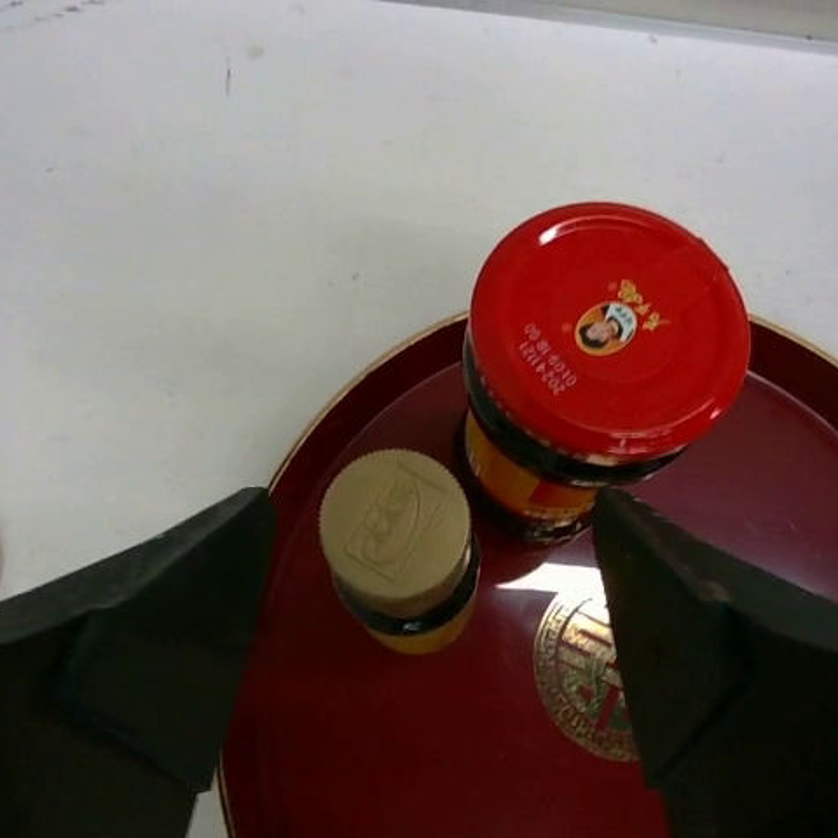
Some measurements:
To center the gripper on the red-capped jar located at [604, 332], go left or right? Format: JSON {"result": "right"}
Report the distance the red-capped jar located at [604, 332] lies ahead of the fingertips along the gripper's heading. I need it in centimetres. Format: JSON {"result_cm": 3.5}
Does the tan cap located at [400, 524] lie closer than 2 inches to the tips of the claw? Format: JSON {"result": true}
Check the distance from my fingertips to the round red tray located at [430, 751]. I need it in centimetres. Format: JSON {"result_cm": 14.4}
